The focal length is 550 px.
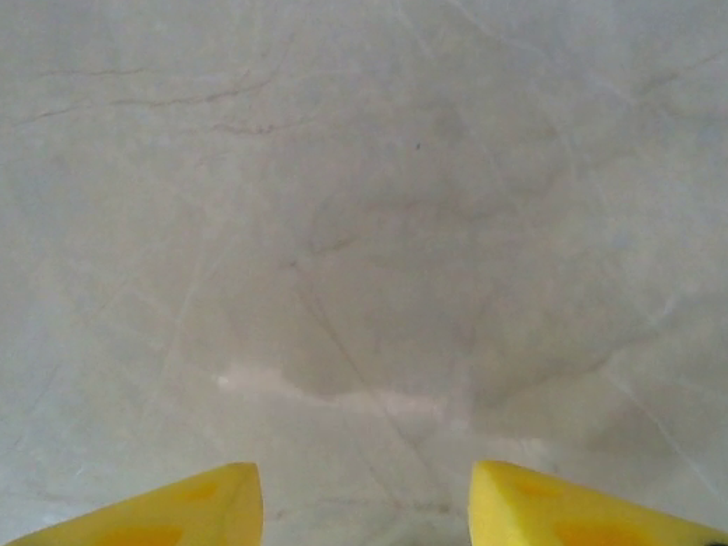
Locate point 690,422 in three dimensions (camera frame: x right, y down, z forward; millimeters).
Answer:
(56, 26, 94)

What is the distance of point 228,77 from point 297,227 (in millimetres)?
27

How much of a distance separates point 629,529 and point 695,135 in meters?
0.055

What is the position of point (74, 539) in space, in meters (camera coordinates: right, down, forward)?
(-0.035, 0.032, 0.065)

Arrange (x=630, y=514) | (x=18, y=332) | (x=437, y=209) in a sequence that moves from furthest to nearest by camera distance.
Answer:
(x=18, y=332)
(x=437, y=209)
(x=630, y=514)

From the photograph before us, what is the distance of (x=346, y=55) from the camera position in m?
0.085

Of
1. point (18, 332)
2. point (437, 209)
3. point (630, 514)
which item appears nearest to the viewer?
point (630, 514)

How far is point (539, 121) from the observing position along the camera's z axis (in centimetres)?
8.3

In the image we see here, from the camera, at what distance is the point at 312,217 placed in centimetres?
9.5

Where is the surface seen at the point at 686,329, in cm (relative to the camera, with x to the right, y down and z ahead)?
(5.2, 0.9, 8.9)

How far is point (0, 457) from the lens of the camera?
0.429 feet

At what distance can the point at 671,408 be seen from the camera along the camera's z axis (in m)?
0.094

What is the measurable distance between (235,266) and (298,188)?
0.77 inches

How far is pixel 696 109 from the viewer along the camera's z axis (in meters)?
0.079

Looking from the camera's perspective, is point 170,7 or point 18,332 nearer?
point 170,7

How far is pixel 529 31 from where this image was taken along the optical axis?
7.9 centimetres

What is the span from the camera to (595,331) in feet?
0.302

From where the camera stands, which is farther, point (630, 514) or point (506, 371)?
point (506, 371)

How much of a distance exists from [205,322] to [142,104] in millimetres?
41

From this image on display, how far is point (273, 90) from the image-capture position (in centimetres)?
8.9
